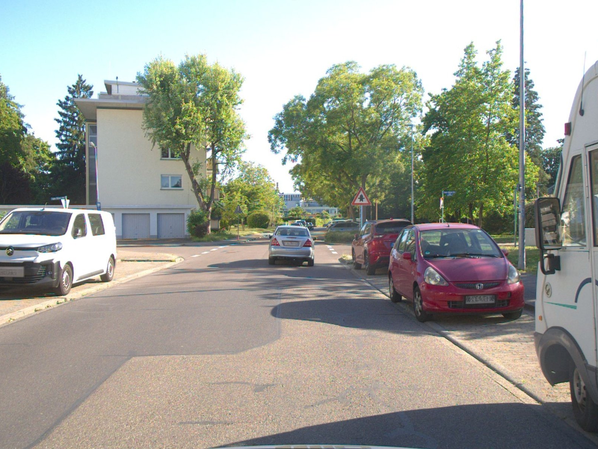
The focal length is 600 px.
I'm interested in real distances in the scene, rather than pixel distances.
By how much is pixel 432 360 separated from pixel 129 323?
194 inches

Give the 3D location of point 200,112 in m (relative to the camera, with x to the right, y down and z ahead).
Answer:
(-8.58, -9.30, 52.37)

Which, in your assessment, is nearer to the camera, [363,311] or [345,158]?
[363,311]

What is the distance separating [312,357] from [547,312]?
287 cm

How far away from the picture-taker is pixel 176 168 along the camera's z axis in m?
58.6

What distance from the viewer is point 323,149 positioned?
48.7 m

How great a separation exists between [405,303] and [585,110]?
26.6 ft

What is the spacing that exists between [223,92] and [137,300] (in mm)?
41926

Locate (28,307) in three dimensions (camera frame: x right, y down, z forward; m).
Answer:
(-5.22, 1.53, 11.58)

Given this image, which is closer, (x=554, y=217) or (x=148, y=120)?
(x=554, y=217)

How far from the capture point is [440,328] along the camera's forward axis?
9177 mm

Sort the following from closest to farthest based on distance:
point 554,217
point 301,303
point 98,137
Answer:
point 554,217, point 301,303, point 98,137

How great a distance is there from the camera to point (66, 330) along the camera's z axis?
9.05 m

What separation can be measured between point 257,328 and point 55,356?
2.91 metres

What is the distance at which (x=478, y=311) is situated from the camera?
9279 mm

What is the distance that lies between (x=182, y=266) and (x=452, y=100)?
37.5 m

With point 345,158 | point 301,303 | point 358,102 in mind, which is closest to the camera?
point 301,303

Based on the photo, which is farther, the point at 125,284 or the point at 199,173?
the point at 199,173

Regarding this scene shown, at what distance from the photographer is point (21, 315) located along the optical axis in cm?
1072

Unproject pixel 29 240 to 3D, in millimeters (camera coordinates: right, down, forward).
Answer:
(-5782, 328, 12869)

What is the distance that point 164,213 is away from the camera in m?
52.5

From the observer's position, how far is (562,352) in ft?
16.8

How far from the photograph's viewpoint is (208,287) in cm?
1504
